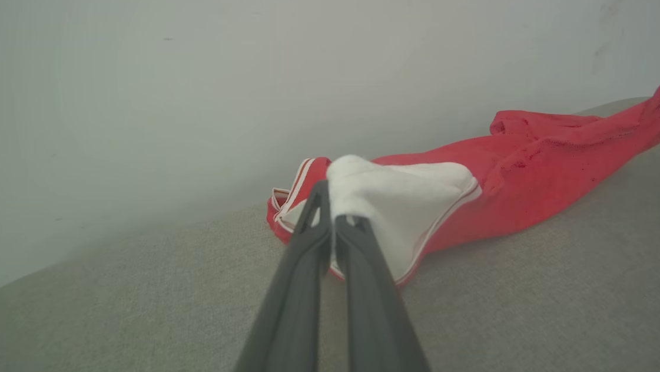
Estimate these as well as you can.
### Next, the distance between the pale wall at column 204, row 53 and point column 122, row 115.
15.4 cm

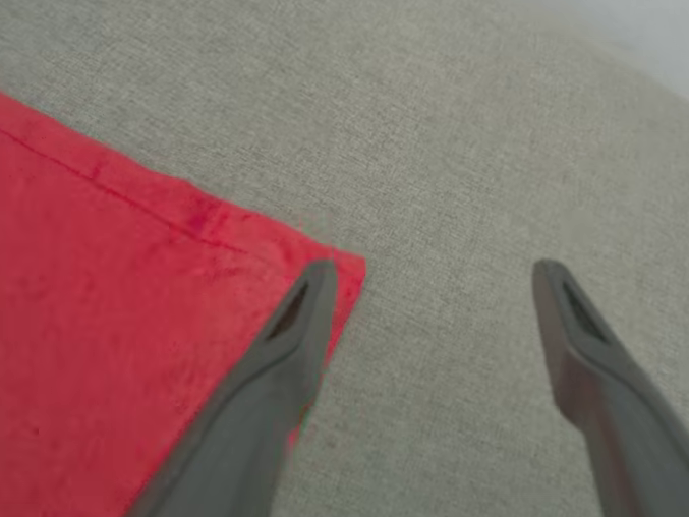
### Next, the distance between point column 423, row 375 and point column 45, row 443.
13.4 cm

